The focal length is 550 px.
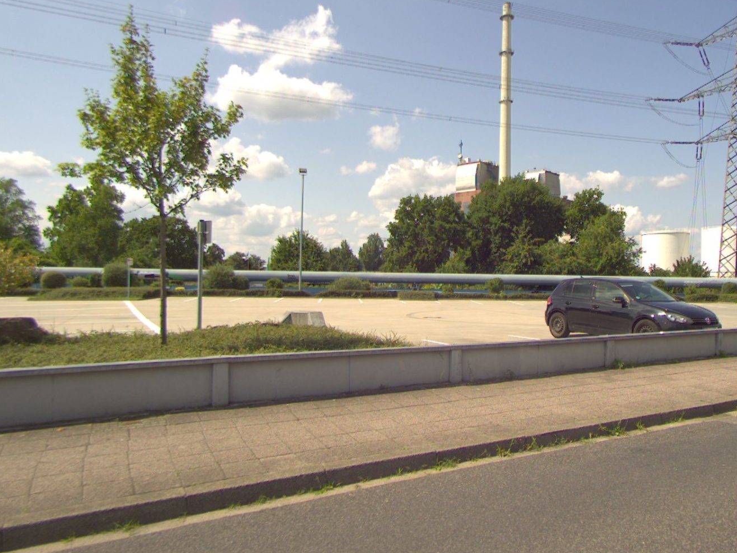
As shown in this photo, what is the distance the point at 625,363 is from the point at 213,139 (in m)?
6.44

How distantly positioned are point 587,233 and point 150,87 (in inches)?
2089

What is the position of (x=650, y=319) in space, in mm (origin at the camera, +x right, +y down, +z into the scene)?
(4805, 711, 9096)

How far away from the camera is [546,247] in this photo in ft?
177

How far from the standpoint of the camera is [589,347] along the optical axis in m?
8.57

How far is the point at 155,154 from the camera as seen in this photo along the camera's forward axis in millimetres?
7078

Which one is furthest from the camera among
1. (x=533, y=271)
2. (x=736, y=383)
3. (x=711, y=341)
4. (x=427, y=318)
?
(x=533, y=271)

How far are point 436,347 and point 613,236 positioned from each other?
2017 inches

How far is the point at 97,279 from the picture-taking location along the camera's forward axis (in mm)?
32678

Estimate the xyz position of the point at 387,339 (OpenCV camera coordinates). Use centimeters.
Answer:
(25, 76, 695)

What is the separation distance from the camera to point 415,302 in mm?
23105

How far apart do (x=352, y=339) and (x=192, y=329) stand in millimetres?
1868

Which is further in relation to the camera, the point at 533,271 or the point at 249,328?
the point at 533,271

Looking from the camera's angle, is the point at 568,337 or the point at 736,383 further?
the point at 568,337

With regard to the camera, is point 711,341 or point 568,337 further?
point 711,341

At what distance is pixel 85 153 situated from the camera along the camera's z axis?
23.3 ft

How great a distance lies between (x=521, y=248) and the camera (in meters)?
53.2

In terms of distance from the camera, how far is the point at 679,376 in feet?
23.0

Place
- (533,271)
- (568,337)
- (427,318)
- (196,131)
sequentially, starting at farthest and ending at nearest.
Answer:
(533,271) → (427,318) → (568,337) → (196,131)

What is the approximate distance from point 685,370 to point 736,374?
2.14 feet

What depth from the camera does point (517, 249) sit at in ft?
177

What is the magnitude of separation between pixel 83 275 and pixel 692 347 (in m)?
32.2

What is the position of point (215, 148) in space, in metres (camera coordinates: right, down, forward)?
(-2.08, -1.68, 7.77)
